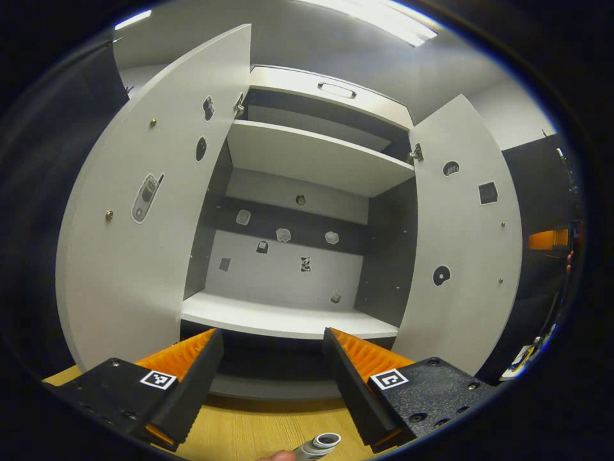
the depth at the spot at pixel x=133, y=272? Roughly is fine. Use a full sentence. Along the camera's viewing axis, the spot at pixel x=133, y=272 is 14 cm out.
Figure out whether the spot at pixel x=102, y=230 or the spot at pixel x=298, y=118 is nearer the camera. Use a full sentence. Between the spot at pixel x=102, y=230 and the spot at pixel x=298, y=118, the nearer to the camera turns out to be the spot at pixel x=102, y=230.
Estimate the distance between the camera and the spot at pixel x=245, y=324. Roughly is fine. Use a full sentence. The estimated depth of the spot at pixel x=245, y=324 from the camera is 32 cm.
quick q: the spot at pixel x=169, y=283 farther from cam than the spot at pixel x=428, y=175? Nope.
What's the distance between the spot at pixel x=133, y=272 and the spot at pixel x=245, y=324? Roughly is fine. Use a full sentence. The distance from the spot at pixel x=133, y=272 to the spot at pixel x=245, y=324 is 24 cm.
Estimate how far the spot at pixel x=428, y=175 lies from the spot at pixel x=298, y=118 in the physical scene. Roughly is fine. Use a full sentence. The spot at pixel x=298, y=118 and the spot at pixel x=428, y=175 sit about 42 cm from each other.
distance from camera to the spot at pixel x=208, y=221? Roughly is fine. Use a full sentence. The spot at pixel x=208, y=221 appears at a camera distance of 46 cm.
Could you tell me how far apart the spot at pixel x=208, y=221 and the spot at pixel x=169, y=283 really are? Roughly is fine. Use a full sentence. The 3D distance between the spot at pixel x=208, y=221 and the spot at pixel x=169, y=283 comes to 26 cm.
